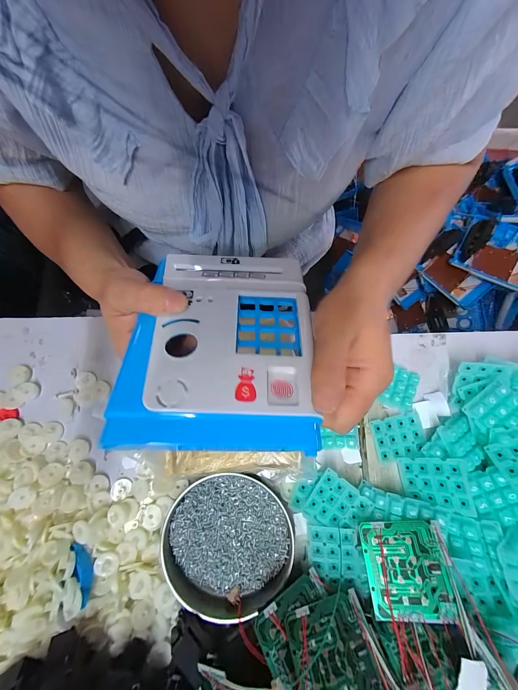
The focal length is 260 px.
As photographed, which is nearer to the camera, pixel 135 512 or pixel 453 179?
pixel 453 179

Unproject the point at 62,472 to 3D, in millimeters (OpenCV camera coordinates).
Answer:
(-227, 147, 297)

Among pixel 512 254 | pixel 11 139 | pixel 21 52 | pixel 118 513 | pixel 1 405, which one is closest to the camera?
pixel 21 52

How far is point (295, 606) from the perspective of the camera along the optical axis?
238 millimetres

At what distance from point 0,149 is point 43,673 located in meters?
0.453

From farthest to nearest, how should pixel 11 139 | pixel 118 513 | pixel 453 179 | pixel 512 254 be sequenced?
pixel 512 254
pixel 118 513
pixel 453 179
pixel 11 139

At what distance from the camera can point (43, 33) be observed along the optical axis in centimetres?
14.7

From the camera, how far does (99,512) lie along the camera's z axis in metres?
0.284

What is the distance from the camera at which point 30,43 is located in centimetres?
14.9

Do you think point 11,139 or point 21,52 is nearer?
point 21,52

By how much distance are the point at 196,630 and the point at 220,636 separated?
2.4 cm

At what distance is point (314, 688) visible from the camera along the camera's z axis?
0.664 feet

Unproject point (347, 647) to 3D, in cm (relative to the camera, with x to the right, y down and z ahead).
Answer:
(7.6, 26.0, 22.2)

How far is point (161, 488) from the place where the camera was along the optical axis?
0.956 ft

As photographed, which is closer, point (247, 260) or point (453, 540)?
point (247, 260)

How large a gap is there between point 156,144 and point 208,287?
0.371 feet

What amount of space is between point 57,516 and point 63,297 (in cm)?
76.5

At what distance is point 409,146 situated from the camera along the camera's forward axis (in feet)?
0.716

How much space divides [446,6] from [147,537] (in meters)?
0.474

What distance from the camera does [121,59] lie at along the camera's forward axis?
156mm

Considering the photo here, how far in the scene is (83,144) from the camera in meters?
0.201

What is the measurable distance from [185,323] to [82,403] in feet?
0.745

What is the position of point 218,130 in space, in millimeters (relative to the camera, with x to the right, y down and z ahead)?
(-27, -143, 171)
